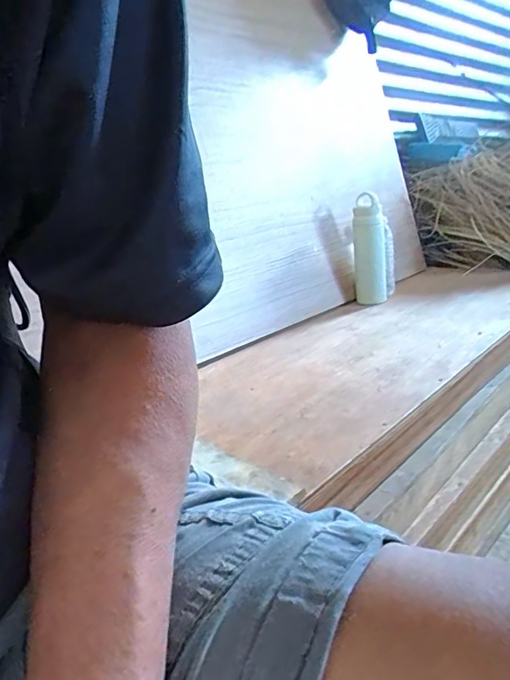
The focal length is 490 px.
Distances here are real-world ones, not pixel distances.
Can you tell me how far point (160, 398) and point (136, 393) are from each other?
0.036ft

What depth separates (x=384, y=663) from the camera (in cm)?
18.0

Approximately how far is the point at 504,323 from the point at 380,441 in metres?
0.450

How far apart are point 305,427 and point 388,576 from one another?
40.7cm

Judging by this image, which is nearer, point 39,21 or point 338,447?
point 39,21

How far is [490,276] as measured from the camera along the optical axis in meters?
1.282

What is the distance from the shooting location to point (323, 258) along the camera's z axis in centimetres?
111.6

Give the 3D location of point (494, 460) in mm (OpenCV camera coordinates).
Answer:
(372, 187, 763)

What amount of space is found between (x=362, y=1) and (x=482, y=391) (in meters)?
0.927

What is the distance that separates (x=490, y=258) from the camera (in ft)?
4.346

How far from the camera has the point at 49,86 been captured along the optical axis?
0.161 metres

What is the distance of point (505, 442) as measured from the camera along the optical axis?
796 mm

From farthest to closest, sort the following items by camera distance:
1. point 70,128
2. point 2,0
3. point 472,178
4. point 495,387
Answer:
point 472,178, point 495,387, point 70,128, point 2,0

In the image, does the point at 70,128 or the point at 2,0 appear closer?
the point at 2,0

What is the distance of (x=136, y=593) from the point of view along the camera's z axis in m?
0.191

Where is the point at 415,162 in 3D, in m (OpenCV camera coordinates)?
(0.525, -0.581, 1.602)

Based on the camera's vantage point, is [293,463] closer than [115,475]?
No

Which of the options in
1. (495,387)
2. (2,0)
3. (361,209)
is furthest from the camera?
(361,209)

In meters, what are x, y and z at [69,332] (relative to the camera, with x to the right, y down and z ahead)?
(-0.091, -0.004, 0.241)

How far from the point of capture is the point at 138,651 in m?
0.181

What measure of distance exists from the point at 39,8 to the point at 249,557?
0.223 m

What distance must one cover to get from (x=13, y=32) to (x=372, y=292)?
3.506 feet

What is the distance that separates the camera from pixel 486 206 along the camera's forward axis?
129.6cm
